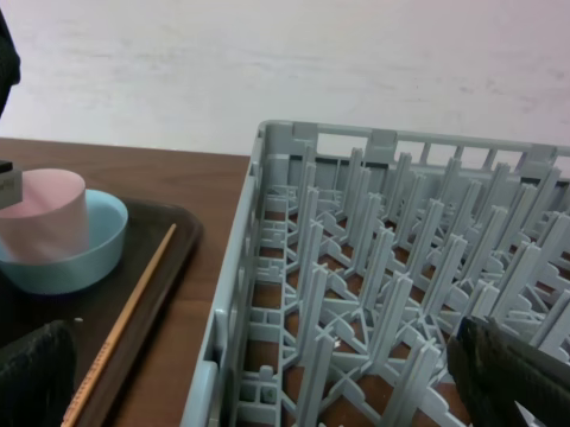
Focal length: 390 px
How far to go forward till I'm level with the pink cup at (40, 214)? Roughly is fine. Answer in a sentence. That'd be 18 centimeters.
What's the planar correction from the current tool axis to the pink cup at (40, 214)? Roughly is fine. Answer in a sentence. The in-plane displacement from the gripper axis to the pink cup at (40, 214) amounts to 16 centimeters to the left and 4 centimeters down.
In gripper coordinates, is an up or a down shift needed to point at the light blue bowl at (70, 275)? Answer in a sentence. For pointing at the light blue bowl at (70, 275), the required vertical shift in the tool frame is down.
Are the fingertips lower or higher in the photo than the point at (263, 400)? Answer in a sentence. The fingertips are higher in the photo.
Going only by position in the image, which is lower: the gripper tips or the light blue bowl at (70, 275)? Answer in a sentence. In the image, the gripper tips appear lower than the light blue bowl at (70, 275).
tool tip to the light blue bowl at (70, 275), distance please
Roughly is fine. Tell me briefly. Around 26 centimeters to the light blue bowl at (70, 275).
